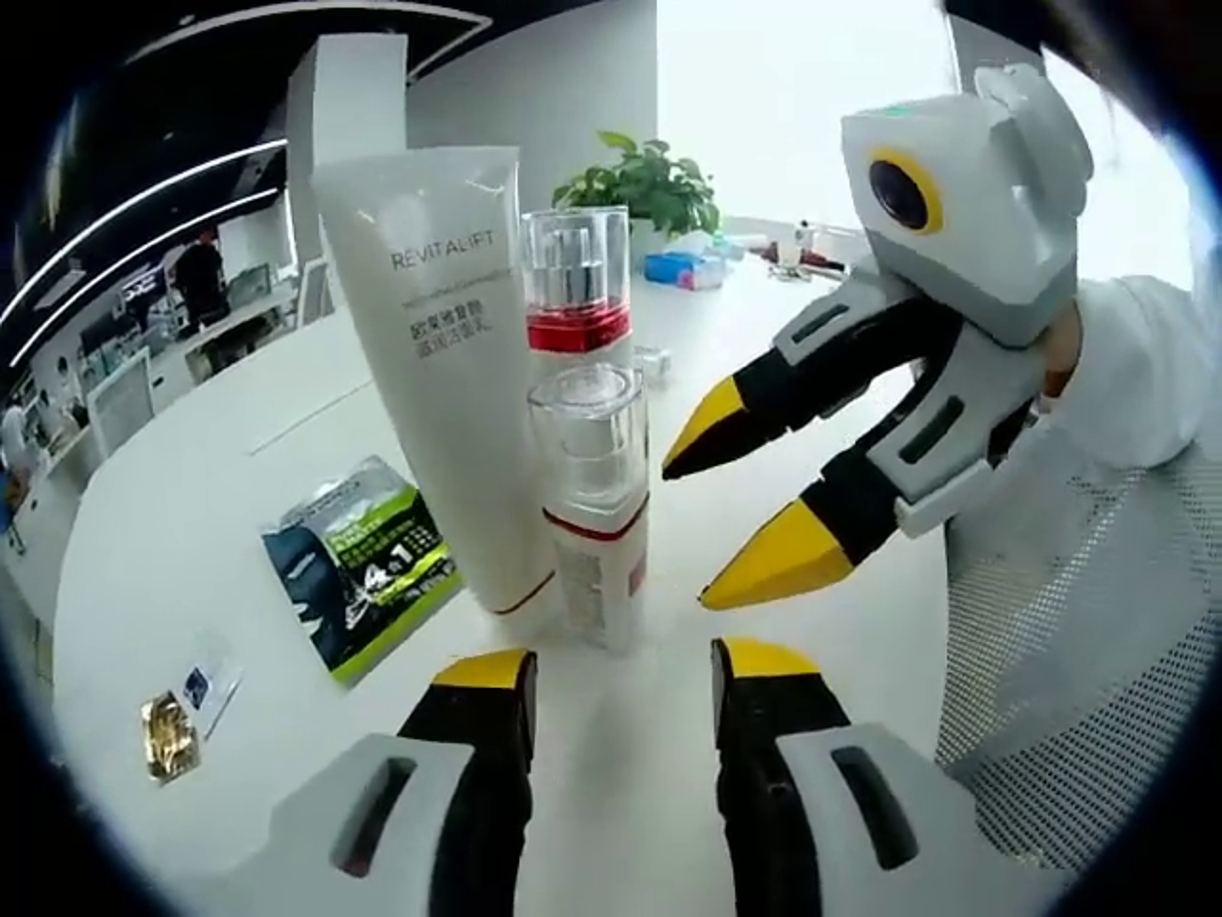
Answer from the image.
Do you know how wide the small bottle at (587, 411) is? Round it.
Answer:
0.03 m
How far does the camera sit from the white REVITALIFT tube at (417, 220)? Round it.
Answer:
0.07 m
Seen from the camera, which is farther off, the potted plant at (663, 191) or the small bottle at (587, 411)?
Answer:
The potted plant
